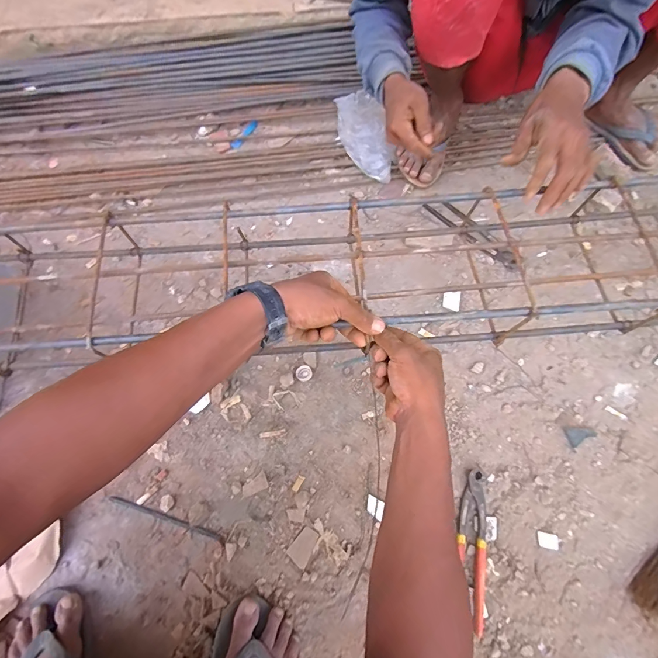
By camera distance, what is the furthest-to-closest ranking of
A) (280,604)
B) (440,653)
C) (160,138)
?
(160,138) > (280,604) > (440,653)

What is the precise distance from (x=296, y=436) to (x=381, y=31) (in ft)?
2.291

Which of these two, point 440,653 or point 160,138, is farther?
point 160,138

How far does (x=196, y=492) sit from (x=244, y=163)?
0.714 meters

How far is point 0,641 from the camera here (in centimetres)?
53.7

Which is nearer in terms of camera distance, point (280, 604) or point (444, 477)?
point (444, 477)

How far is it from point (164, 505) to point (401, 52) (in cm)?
83.2

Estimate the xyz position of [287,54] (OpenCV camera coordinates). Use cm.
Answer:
(-10.5, -70.2, 95.6)

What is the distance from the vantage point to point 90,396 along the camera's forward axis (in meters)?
0.274

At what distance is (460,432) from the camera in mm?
656

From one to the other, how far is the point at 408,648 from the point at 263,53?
1.193 meters

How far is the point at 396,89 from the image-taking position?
1.921 ft

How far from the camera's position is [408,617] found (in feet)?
1.049

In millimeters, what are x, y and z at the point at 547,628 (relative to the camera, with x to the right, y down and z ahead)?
(314, 431, 538)

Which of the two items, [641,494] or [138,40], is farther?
[138,40]

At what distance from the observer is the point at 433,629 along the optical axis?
1.014ft

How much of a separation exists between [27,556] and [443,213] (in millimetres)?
963

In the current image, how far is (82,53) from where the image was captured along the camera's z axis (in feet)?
3.102

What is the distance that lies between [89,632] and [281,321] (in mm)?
562

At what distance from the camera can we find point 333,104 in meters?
0.916

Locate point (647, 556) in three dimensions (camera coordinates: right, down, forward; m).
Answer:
(0.476, 0.340, 0.559)

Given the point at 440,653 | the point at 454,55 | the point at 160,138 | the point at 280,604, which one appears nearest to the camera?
the point at 440,653

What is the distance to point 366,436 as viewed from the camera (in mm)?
650
